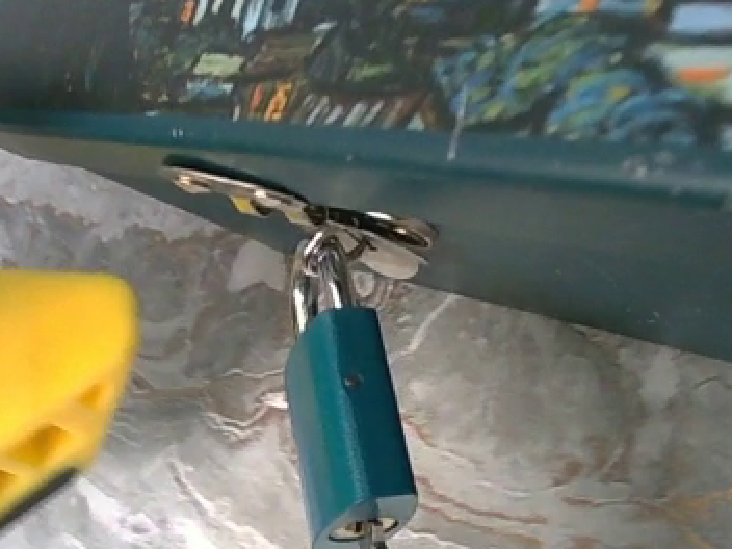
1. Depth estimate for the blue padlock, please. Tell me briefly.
Somewhere near 9.0 centimetres.
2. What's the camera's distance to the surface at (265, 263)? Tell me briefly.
19.3 centimetres, roughly.
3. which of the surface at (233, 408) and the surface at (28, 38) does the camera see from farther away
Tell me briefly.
The farther one is the surface at (233, 408).
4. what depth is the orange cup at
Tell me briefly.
I can't tell, because I don't see any orange cup.
